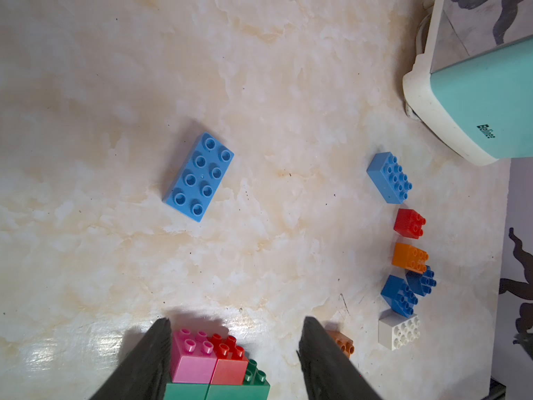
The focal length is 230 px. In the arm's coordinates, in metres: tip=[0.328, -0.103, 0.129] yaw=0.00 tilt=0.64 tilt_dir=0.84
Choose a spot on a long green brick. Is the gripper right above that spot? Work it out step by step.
Long green brick: pixel (248, 395)
Going straight down, the gripper lands at: (172, 263)
Gap right in the image ≈ 0.057 m
Gap up in the image ≈ -0.107 m
Image right, in the arm's axes = (cos(yaw), sin(yaw)) = (cos(0.00), sin(0.00)) = (1.000, 0.000)
Image up, in the arm's axes = (-sin(yaw), cos(yaw)) = (0.000, 1.000)
Move = gap right × image right + gap up × image up = 0.057 × (1.000, 0.000) + (-0.107) × (0.000, 1.000) = (0.057, -0.107) m
Target = tip + move = (0.328, -0.103) + (0.057, -0.107) = (0.385, -0.210) m
Distance to move = √(0.057² + (-0.107)²) = 0.121 m
Lined up (within 0.02 m)? 0.121 ≥ 0.02, so no
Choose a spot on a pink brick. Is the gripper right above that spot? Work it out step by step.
Pink brick: pixel (192, 358)
Going straight down, the gripper lands at: (172, 263)
Gap right in the image ≈ 0.008 m
Gap up in the image ≈ -0.061 m
Image right, in the arm's axes = (cos(yaw), sin(yaw)) = (cos(0.00), sin(0.00)) = (1.000, 0.000)
Image up, in the arm's axes = (-sin(yaw), cos(yaw)) = (0.000, 1.000)
Move = gap right × image right + gap up × image up = 0.008 × (1.000, 0.000) + (-0.061) × (0.000, 1.000) = (0.008, -0.061) m
Target = tip + move = (0.328, -0.103) + (0.008, -0.061) = (0.336, -0.164) m
Distance to move = √(0.008² + (-0.061)²) = 0.062 m
Lined up (within 0.02 m)? 0.062 ≥ 0.02, so no
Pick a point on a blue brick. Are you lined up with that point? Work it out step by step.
Blue brick: pixel (192, 190)
Going straight down, the gripper lands at: (172, 263)
Gap right in the image ≈ 0.012 m
Gap up in the image ≈ 0.058 m
Image right, in the arm's axes = (cos(yaw), sin(yaw)) = (cos(0.00), sin(0.00)) = (1.000, 0.000)
Image up, in the arm's axes = (-sin(yaw), cos(yaw)) = (0.000, 1.000)
Move = gap right × image right + gap up × image up = 0.012 × (1.000, 0.000) + 0.058 × (0.000, 1.000) = (0.012, 0.058) m
Target = tip + move = (0.328, -0.103) + (0.012, 0.058) = (0.340, -0.045) m
Distance to move = √(0.012² + 0.058²) = 0.059 m
Lined up (within 0.02 m)? 0.059 ≥ 0.02, so no
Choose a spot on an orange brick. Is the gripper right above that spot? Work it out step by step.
Orange brick: pixel (410, 257)
Going straight down, the gripper lands at: (172, 263)
Gap right in the image ≈ 0.326 m
Gap up in the image ≈ -0.028 m, ignoring height (the point only appears above the landing spot because of the viewpoint)
Image right, in the arm's axes = (cos(yaw), sin(yaw)) = (cos(0.00), sin(0.00)) = (1.000, 0.000)
Image up, in the arm's axes = (-sin(yaw), cos(yaw)) = (0.000, 1.000)
Move = gap right × image right + gap up × image up = 0.326 × (1.000, 0.000) + (-0.028) × (0.000, 1.000) = (0.326, -0.028) m
Target = tip + move = (0.328, -0.103) + (0.326, -0.028) = (0.654, -0.131) m
Distance to move = √(0.326² + (-0.028)²) = 0.327 m
Lined up (within 0.02 m)? 0.327 ≥ 0.02, so no
